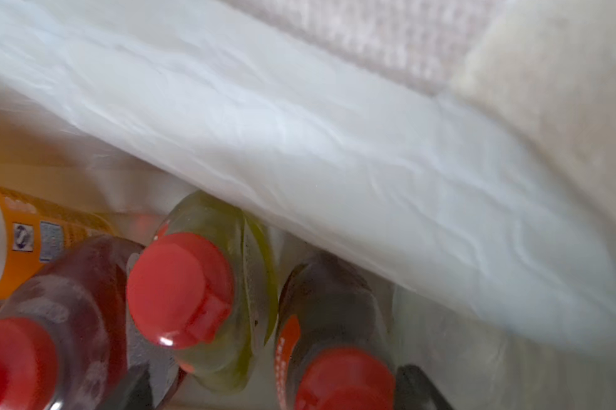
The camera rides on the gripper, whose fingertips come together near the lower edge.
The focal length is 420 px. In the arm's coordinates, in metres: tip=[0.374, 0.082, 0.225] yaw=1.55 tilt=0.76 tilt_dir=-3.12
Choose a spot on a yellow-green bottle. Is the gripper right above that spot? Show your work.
Yellow-green bottle: pixel (204, 279)
Spot straight below the gripper: (278, 365)
Error right in the picture ≈ -0.018 m
Error up in the picture ≈ 0.023 m
Picture right, in the arm's axes = (cos(yaw), sin(yaw)) = (cos(1.55), sin(1.55)) = (0.021, 1.000)
Picture up, in the arm's axes = (-sin(yaw), cos(yaw)) = (-1.000, 0.021)
Move = error right × picture right + error up × picture up = -0.018 × (0.021, 1.000) + 0.023 × (-1.000, 0.021) = (-0.023, -0.018) m
Goal = tip + move = (0.374, 0.082) + (-0.023, -0.018) = (0.351, 0.064) m
Distance to move = √((-0.023)² + (-0.018)²) = 0.029 m
Lined up (within 0.02 m)? 0.029 ≥ 0.02, so no
